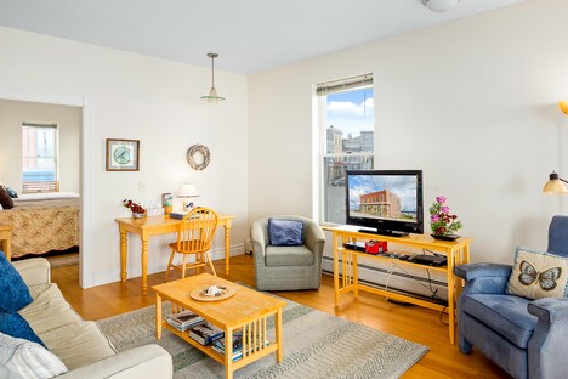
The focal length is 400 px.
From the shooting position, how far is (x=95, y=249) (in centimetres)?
446

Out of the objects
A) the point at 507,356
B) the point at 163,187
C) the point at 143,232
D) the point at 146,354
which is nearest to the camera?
the point at 146,354

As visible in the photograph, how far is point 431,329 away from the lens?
3.12 m

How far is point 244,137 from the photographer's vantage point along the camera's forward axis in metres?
5.85

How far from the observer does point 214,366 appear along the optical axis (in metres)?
2.58

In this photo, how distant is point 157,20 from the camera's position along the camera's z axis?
12.1ft

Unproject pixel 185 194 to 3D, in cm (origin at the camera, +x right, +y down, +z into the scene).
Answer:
(-121, 8, 496)

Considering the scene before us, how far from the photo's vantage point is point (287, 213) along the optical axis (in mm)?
5269

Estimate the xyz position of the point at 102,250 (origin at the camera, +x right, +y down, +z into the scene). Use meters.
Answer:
(-2.03, 0.70, 4.53)

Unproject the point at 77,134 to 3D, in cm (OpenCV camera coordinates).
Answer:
(-413, -108, 824)

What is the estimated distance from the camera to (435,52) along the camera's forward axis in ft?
12.5

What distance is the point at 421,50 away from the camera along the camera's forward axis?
3.90 m

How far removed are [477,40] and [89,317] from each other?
4.17 metres

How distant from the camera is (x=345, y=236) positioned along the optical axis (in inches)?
148

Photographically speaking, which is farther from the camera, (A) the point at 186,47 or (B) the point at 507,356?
(A) the point at 186,47

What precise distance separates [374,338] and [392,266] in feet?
4.11

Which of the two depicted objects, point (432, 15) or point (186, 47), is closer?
point (432, 15)

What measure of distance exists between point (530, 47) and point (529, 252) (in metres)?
1.68

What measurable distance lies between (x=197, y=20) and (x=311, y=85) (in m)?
1.68

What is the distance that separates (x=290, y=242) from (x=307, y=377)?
6.60ft

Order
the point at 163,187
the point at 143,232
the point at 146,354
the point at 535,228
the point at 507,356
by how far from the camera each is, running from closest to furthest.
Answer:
the point at 146,354 → the point at 507,356 → the point at 535,228 → the point at 143,232 → the point at 163,187

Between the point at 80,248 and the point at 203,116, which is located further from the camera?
the point at 203,116

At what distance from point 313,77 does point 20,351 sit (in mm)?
4241
